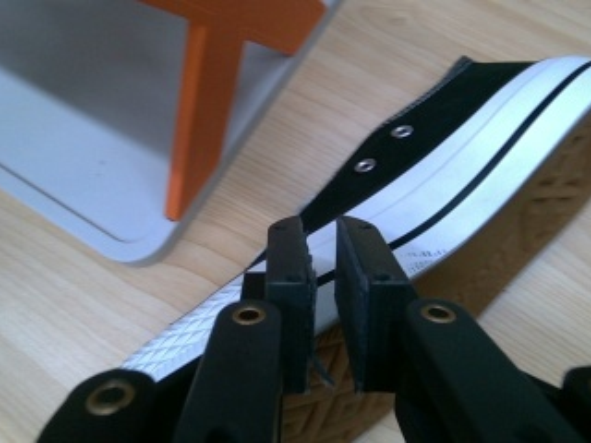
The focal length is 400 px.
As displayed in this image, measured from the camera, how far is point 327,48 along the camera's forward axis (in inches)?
9.09

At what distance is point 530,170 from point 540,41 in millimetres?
146

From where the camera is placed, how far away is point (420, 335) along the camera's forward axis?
0.063m

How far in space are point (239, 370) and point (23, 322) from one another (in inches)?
7.29

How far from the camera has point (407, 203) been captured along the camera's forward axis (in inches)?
5.31

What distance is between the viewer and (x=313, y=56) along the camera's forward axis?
230mm

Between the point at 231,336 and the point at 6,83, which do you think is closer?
the point at 231,336

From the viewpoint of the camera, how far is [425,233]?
4.80 inches

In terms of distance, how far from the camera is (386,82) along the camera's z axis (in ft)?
0.735

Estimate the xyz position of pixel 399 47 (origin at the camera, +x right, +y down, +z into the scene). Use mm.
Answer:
(59, -100, 230)

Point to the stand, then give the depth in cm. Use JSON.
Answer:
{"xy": [36, 139], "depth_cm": 20.9}

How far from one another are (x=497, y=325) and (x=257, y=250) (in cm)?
11.7

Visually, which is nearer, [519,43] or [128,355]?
[128,355]

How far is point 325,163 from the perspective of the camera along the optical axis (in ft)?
0.692

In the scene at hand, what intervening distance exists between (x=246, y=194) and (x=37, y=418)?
141 millimetres

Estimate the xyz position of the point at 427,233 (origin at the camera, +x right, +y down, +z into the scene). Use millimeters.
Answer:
(40, 4, 122)

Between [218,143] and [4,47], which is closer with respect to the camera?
[218,143]

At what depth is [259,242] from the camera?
0.199 meters
